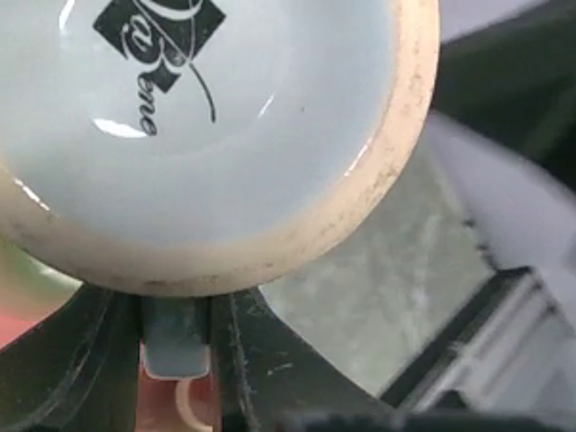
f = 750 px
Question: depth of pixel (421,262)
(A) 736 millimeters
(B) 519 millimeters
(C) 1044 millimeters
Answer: (A) 736 millimeters

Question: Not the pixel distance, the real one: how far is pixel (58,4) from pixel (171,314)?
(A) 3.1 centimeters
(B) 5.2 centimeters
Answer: (B) 5.2 centimeters

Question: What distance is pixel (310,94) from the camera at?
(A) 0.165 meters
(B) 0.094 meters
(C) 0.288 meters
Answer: (B) 0.094 meters

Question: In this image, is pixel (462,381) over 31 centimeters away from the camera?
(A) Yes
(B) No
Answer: (A) Yes

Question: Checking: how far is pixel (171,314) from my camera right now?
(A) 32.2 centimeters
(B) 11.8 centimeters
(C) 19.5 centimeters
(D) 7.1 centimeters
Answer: (B) 11.8 centimeters

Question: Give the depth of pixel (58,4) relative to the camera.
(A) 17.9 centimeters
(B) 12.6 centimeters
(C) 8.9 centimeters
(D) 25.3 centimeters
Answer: (C) 8.9 centimeters

